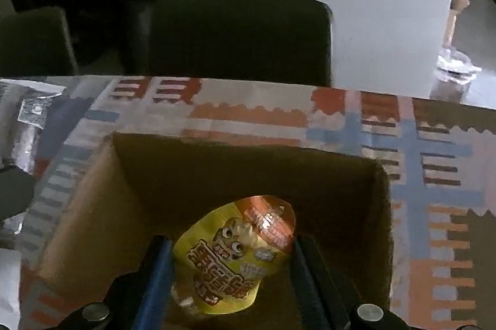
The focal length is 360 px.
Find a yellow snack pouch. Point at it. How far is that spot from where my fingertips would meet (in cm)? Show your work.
Where the fingertips would meet: at (235, 247), depth: about 12.9 cm
Yellow snack pouch: at (236, 254), depth: about 11.3 cm
Ahead = object depth - fingertip depth = 11.3 - 12.9 = -1.6 cm
Right of the fingertips: about 0.0 cm
Down from the fingertips: about -0.2 cm
Total distance = sqrt(ahead^2 + right^2 + down^2) = sqrt((-1.6)^2 + 0.0^2 + (-0.2)^2) = 1.6 cm
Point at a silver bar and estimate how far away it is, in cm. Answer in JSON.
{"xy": [23, 134], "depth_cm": 12.9}
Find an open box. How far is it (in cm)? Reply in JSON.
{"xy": [366, 219], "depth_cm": 28.8}
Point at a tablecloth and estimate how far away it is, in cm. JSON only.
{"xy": [488, 189], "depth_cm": 38.5}
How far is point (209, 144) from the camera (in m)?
0.285
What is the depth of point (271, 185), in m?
0.300
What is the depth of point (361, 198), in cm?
28.0
